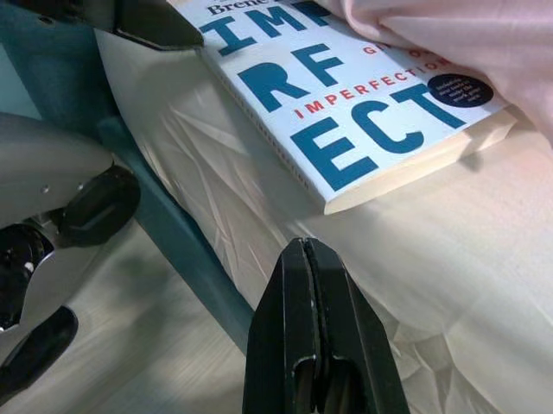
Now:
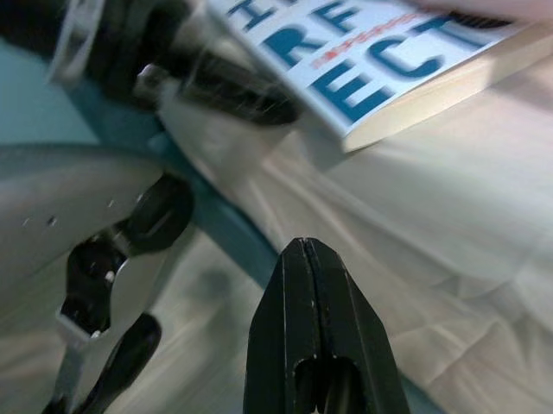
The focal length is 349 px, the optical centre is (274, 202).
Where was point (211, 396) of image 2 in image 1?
[122, 403]
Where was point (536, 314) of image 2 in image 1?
[458, 366]
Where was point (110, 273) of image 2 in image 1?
[29, 264]
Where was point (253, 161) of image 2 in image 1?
[213, 173]
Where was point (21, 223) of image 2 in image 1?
out of view
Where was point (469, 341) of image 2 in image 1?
hidden
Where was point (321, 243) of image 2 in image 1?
on the gripper
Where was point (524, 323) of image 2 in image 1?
[446, 372]
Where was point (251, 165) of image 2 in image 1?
[210, 176]
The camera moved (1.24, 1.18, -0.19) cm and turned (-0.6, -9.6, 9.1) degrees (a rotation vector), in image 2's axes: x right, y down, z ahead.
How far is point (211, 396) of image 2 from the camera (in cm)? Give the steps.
Match in image 1: (122, 403)
Lens distortion: small
Corrected for the turn = (122, 403) rotated by (0.6, 9.6, -9.1) degrees = (219, 404)
Shift in x = 219 − 211 = 8 px, too small to triangulate
Estimated depth ≈ 54.3 cm
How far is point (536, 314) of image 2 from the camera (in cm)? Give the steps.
Match in image 1: (458, 366)
Lens distortion: small
Corrected for the turn = (458, 366) rotated by (0.6, 9.6, -9.1) degrees = (567, 341)
Shift in x = 567 − 536 = 31 px
Pixels from centre = 567 − 274 = 293 px
Depth = (focal length × move right − pixels from centre × move ahead) ÷ shift = (349 × 1.24 − 293 × (-0.19)) ÷ 31 = (432.76 − (-55.67)) ÷ 31 = 488.43 ÷ 31 = 15.8 cm
